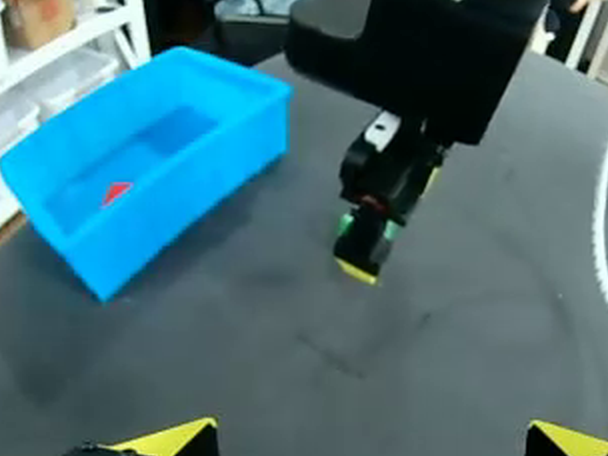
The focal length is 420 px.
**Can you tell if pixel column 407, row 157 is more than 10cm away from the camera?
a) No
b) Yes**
b

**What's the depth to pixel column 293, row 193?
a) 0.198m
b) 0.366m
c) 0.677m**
b

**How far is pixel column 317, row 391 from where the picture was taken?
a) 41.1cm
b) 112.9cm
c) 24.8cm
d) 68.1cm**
c

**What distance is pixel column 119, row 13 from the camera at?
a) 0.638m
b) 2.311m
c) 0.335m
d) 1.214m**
d

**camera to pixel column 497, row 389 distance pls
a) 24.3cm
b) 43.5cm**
a

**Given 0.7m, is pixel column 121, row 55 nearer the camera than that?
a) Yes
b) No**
b

